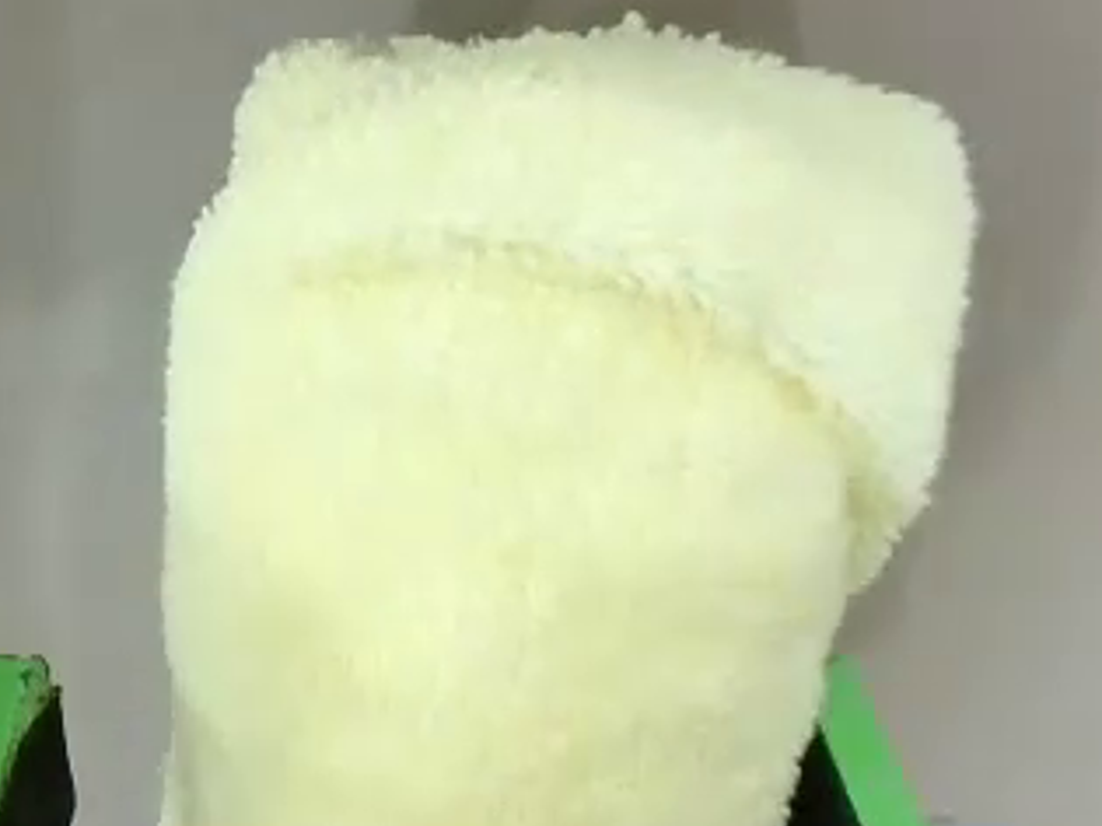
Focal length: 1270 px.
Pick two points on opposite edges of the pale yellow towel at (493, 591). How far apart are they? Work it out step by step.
Actual size: about 6.3 cm
Opposite edges: (161, 579), (847, 604)
Size in the image = sqrt((847 - 161)^2 + (604 - 579)^2) = 686 px
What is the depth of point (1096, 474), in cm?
15.7
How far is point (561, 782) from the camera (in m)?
0.107
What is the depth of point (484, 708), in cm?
10.6
